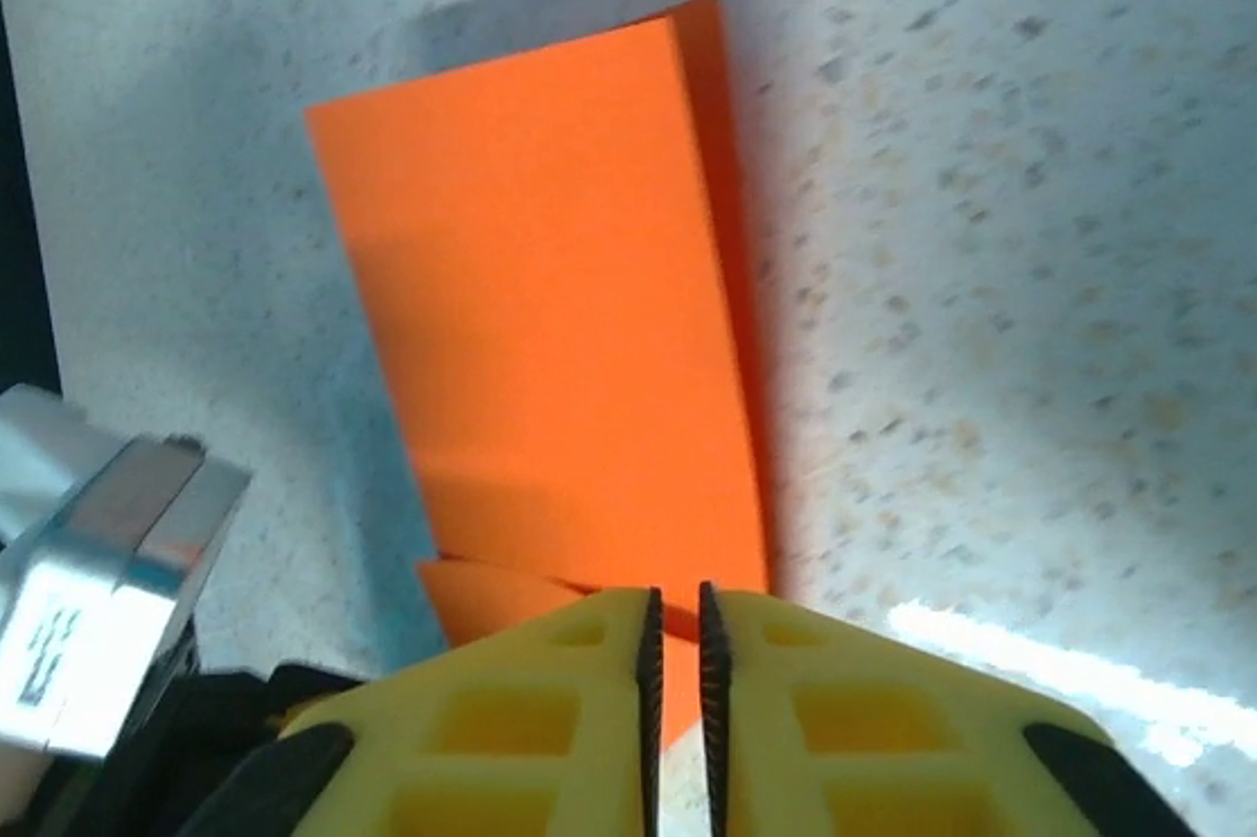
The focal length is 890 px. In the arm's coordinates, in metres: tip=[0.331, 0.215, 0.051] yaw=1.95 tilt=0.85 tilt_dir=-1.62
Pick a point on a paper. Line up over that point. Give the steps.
Paper: pixel (542, 319)
Going straight down, the gripper lands at: (900, 523)
Gap right in the picture ≈ -0.065 m
Gap up in the picture ≈ 0.024 m
Picture right, in the arm's axes = (cos(yaw), sin(yaw)) = (cos(1.95), sin(1.95)) = (-0.370, 0.929)
Picture up, in the arm's axes = (-sin(yaw), cos(yaw)) = (-0.929, -0.370)
Move = gap right × picture right + gap up × picture up = -0.065 × (-0.370, 0.929) + 0.024 × (-0.929, -0.370) = (0.002, -0.069) m
Target = tip + move = (0.331, 0.215) + (0.002, -0.069) = (0.333, 0.146) m
Length of the move = √(0.002² + (-0.069)²) = 0.069 m
Lined up before moving (within 0.02 m)? 0.069 ≥ 0.02, so no
